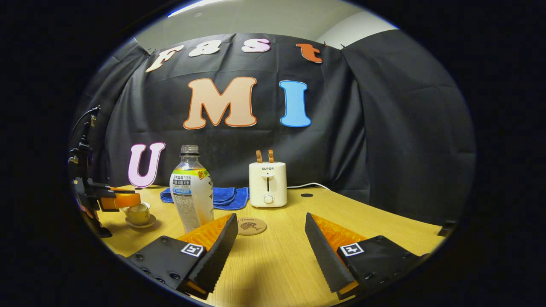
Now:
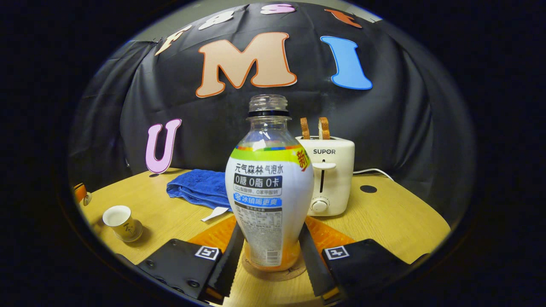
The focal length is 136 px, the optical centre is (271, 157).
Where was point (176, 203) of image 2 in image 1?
[171, 206]
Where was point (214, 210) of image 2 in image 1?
hidden
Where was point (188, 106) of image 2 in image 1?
[173, 133]
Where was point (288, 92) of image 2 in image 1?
[249, 131]
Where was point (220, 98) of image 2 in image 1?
[201, 132]
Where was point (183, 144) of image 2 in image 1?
[165, 165]
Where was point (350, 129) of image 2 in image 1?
[291, 156]
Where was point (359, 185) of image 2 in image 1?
[300, 193]
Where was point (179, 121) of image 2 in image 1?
[163, 145]
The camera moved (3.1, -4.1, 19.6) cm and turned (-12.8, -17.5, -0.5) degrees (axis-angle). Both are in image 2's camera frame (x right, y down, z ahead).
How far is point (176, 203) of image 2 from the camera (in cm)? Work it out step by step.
Match in image 1: (171, 206)
Lens distortion: too large to triangulate
Depth by eye ~ 28.5 cm
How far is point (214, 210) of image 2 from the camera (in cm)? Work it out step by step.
Match in image 1: hidden, so can't triangulate
Depth by eye ~ 26.0 cm
